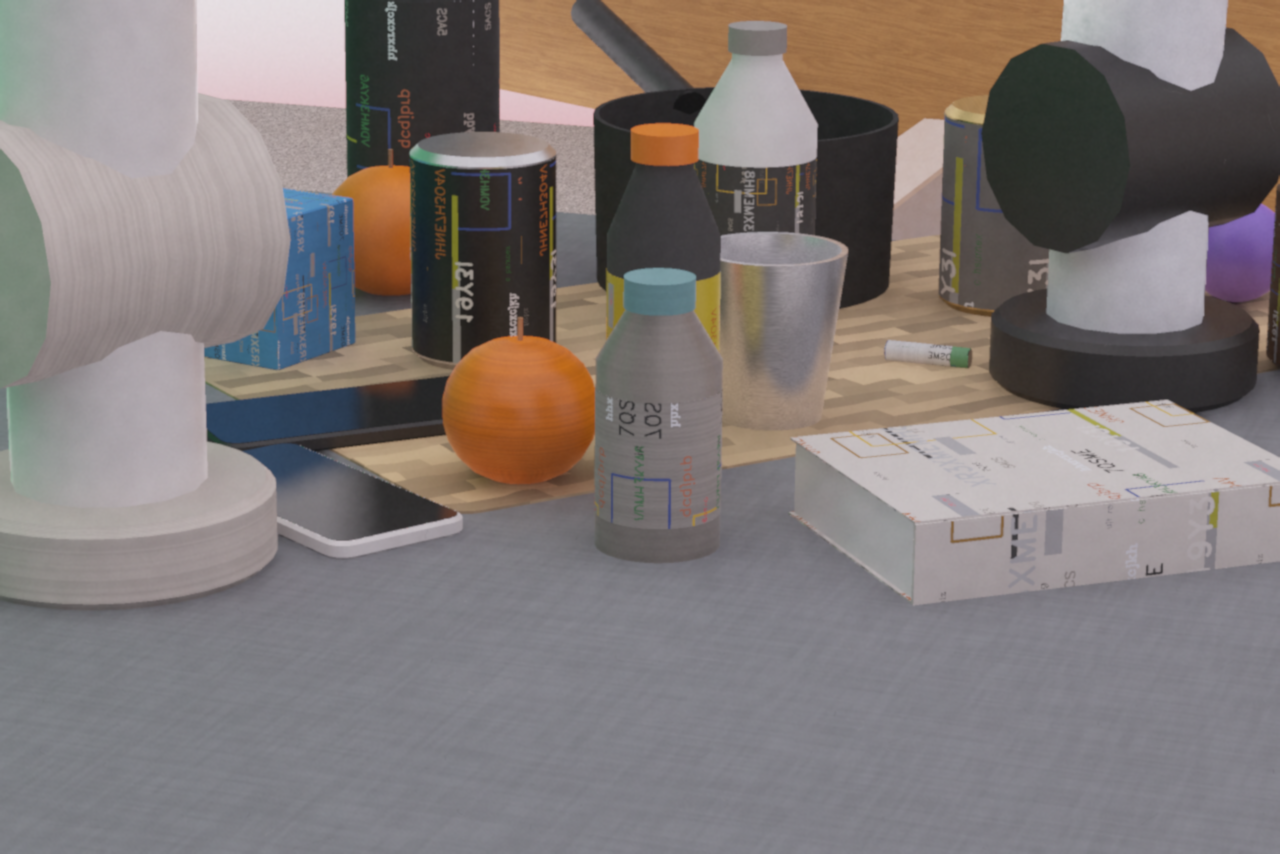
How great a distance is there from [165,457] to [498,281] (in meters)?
0.345

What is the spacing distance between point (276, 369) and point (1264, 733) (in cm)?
63.3

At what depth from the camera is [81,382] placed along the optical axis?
1.295 metres

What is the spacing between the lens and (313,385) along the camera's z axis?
1.615m

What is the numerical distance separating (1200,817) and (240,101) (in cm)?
587.8

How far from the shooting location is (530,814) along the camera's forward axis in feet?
3.613

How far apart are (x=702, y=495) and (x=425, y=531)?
12.0cm

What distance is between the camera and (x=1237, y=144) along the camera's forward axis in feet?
5.156

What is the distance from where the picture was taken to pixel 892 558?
132.9 cm

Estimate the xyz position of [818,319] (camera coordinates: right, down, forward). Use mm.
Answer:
(84, -51, 1531)

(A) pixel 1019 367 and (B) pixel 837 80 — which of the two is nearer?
(A) pixel 1019 367

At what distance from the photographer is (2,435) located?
153.1 cm

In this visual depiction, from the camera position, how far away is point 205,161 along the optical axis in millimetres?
1299

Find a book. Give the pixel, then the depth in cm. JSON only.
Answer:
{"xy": [1040, 500], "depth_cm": 133.0}

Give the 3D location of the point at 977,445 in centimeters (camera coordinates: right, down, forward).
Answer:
(14.6, 0.8, 140.5)

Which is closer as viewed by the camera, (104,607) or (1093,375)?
(104,607)

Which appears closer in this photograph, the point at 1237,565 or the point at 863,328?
the point at 1237,565

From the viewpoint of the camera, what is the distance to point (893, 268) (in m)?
1.867

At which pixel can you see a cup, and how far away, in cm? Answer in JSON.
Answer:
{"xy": [777, 326], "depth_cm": 152.4}
